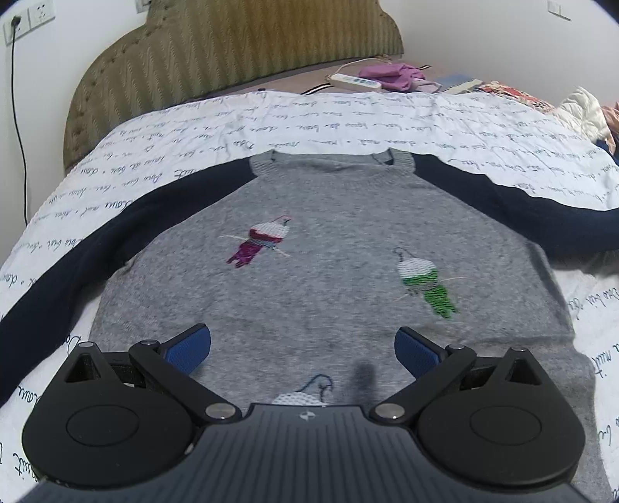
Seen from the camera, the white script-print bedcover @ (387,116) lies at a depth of 48.4 cm.
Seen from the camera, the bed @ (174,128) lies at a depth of 51.7 cm.
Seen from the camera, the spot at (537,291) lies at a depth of 19.9 cm.
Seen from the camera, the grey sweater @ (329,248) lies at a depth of 25.1 cm.
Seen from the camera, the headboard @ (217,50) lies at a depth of 78.6 cm.
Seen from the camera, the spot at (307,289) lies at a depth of 22.0 cm.
